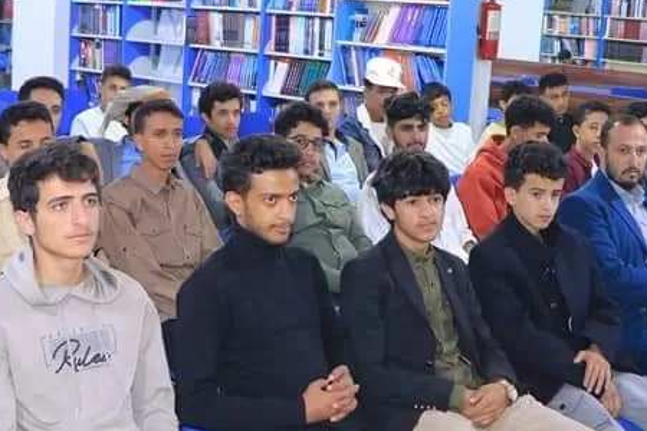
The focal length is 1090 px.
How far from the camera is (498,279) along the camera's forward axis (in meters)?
3.12

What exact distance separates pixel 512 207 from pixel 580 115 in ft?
7.36

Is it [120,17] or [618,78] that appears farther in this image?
[618,78]

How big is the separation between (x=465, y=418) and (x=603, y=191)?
3.88ft

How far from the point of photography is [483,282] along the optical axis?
312cm

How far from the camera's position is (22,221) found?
2.31 m

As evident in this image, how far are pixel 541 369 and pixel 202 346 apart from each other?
1.11 metres

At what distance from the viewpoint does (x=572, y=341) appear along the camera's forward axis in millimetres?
3256

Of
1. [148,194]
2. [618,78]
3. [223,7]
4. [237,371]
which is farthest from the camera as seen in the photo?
[618,78]

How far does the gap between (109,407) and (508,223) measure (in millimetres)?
1450

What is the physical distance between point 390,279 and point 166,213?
3.34ft

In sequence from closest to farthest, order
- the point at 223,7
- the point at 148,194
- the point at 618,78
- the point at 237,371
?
the point at 237,371
the point at 148,194
the point at 223,7
the point at 618,78

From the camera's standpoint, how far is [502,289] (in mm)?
3108

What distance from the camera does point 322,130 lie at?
4417 millimetres

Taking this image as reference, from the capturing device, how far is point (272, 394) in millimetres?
2512

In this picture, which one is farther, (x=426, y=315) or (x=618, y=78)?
(x=618, y=78)

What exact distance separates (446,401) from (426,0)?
5.14 m

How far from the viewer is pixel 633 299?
353 cm

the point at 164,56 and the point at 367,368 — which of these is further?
the point at 164,56

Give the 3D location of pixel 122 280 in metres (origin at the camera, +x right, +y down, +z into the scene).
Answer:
(-0.44, 0.14, 2.35)

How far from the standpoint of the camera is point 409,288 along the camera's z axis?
2818 millimetres

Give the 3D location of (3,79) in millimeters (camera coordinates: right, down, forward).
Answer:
(-4084, -1745, 13685)

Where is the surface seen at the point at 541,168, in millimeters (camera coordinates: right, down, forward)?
(606, -130, 3175)
